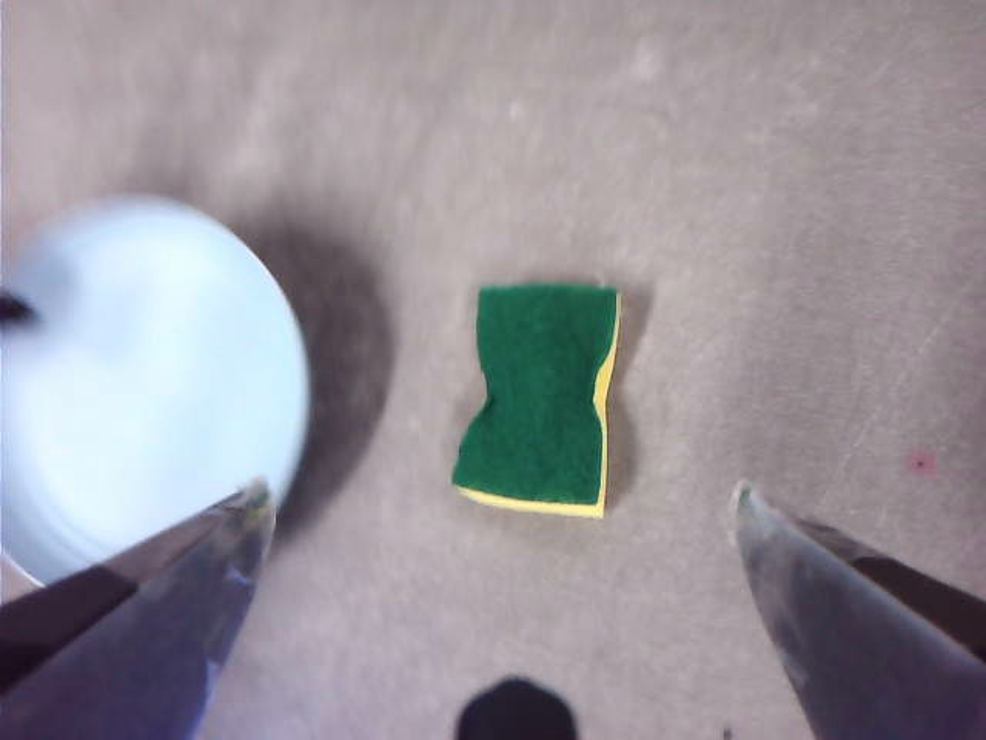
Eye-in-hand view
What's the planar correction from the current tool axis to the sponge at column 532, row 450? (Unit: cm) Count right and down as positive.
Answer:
1.2, 6.7
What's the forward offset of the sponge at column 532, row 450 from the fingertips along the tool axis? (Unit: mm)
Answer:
146
